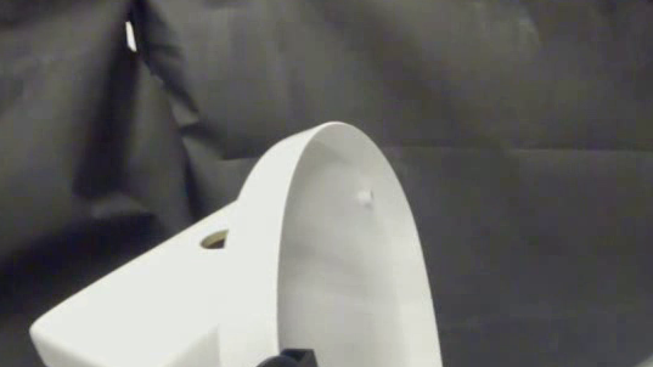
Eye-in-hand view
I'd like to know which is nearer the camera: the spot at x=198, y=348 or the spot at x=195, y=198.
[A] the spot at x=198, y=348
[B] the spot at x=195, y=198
A
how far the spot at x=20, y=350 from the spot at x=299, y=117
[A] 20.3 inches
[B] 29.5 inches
A
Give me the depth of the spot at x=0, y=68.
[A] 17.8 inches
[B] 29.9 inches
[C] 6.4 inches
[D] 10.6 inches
D
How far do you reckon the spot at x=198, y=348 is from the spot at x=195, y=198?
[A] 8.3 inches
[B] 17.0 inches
B
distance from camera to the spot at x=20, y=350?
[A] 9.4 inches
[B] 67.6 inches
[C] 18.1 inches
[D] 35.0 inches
A
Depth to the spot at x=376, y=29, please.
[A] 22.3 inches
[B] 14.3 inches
A
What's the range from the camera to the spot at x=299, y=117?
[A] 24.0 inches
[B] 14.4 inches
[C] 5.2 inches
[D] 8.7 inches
A
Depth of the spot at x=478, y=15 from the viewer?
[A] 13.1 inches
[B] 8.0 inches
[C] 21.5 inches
C
